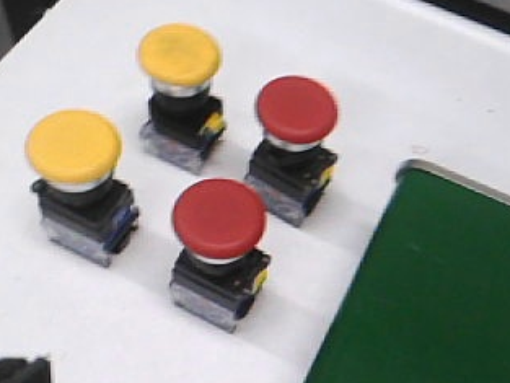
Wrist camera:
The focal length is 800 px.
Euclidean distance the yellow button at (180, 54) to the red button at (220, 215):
3.5 inches
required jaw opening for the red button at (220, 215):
1.5 inches
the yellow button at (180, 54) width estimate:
1.4 inches
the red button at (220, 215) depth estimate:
12.6 inches
